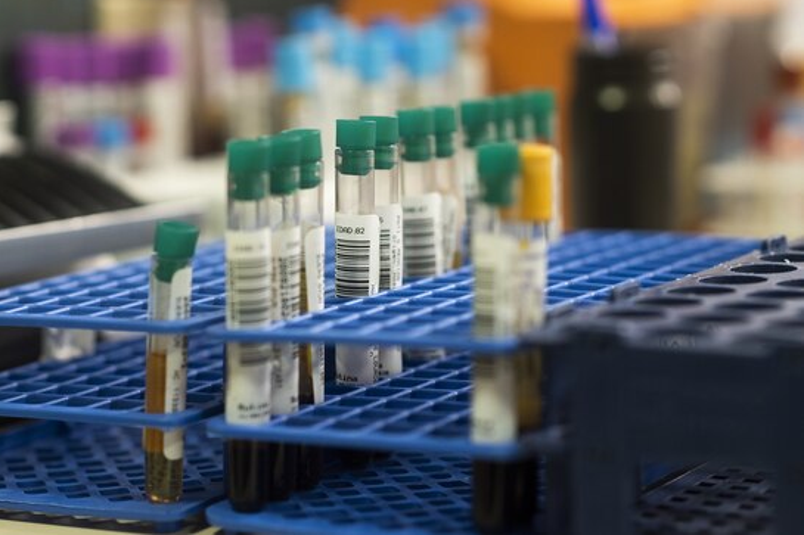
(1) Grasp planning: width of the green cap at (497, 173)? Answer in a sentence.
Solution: A gripper closing on the green cap at (497, 173) needs an opening of about 1.1 centimeters.
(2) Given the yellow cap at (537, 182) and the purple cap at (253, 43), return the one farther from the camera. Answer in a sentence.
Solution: When the yellow cap at (537, 182) and the purple cap at (253, 43) are compared by camera distance, the farther is the purple cap.
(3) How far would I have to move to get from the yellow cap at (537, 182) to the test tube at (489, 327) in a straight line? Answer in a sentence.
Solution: The straight-line distance between the yellow cap at (537, 182) and the test tube at (489, 327) is 4.3 centimeters.
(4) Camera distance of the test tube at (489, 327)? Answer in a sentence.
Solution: Measured from the camera, the test tube at (489, 327) is 67.1 centimeters away.
